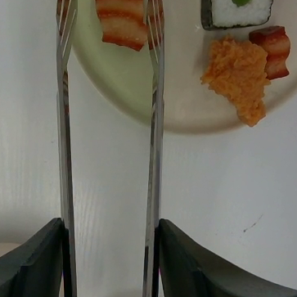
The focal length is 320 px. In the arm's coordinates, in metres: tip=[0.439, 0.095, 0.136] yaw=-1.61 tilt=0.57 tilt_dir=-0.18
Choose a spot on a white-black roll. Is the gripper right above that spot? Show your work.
White-black roll: pixel (238, 3)
Spot straight below the gripper: (99, 160)
Gap right in the picture ~ 0.092 m
Gap up in the picture ~ 0.111 m
Picture right, in the arm's axes = (cos(yaw), sin(yaw)) = (cos(-1.61), sin(-1.61)) = (-0.039, -0.999)
Picture up, in the arm's axes = (-sin(yaw), cos(yaw)) = (0.999, -0.039)
Move = gap right * picture right + gap up * picture up = 0.092 * (-0.039, -0.999) + 0.111 * (0.999, -0.039) = (0.107, -0.096) m
Target = tip + move = (0.439, 0.095) + (0.107, -0.096) = (0.546, -0.001) m
Distance to move = sqrt(0.107**2 + (-0.096)**2) = 0.144 m
Lined up (within 0.02 m)? 0.144 >= 0.02, so no
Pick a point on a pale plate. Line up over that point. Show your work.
Pale plate: pixel (176, 106)
Spot straight below the gripper: (99, 160)
Gap right in the picture ~ 0.061 m
Gap up in the picture ~ 0.043 m
Picture right, in the arm's axes = (cos(yaw), sin(yaw)) = (cos(-1.61), sin(-1.61)) = (-0.039, -0.999)
Picture up, in the arm's axes = (-sin(yaw), cos(yaw)) = (0.999, -0.039)
Move = gap right * picture right + gap up * picture up = 0.061 * (-0.039, -0.999) + 0.043 * (0.999, -0.039) = (0.041, -0.063) m
Target = tip + move = (0.439, 0.095) + (0.041, -0.063) = (0.480, 0.032) m
Distance to move = sqrt(0.041**2 + (-0.063)**2) = 0.075 m
Already lined up (within 0.02 m)? 0.075 >= 0.02, so no
